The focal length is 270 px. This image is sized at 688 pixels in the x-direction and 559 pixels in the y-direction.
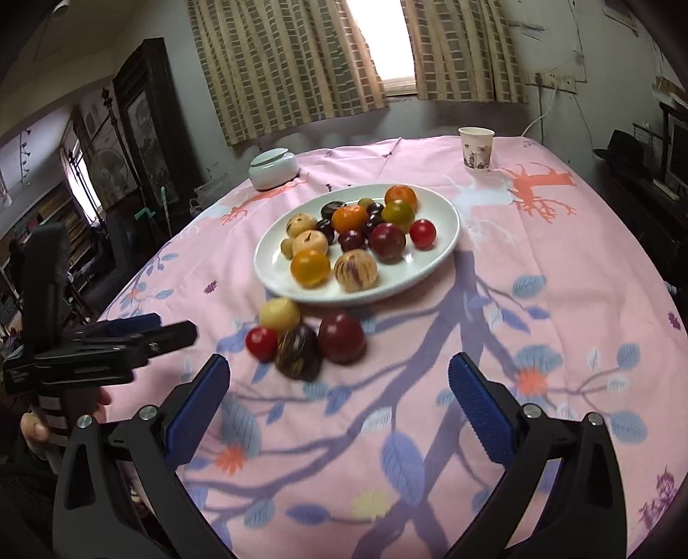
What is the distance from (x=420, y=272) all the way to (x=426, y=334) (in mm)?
53

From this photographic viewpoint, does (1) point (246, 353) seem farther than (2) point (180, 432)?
Yes

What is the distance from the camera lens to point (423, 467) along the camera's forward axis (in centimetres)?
13.2

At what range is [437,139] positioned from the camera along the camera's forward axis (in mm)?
640

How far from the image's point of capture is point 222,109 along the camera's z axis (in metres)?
1.149

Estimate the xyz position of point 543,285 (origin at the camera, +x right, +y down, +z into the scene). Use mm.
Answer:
(199, 4, 204)

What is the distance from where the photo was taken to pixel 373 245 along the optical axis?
11.05 inches

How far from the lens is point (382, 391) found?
0.605 feet

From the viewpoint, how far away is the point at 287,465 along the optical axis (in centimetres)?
14.9

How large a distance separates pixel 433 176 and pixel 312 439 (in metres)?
0.481

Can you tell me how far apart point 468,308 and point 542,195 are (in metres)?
0.272

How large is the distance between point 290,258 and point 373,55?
114.6 cm

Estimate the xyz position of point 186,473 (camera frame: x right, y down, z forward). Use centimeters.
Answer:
(-12.2, 15.1, 14.0)

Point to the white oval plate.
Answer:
(443, 241)

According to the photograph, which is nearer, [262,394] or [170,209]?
[262,394]

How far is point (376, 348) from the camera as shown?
0.709 ft

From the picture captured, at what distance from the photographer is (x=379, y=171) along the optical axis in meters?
0.548

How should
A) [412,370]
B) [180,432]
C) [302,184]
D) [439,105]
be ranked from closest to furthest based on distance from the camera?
[180,432]
[412,370]
[302,184]
[439,105]
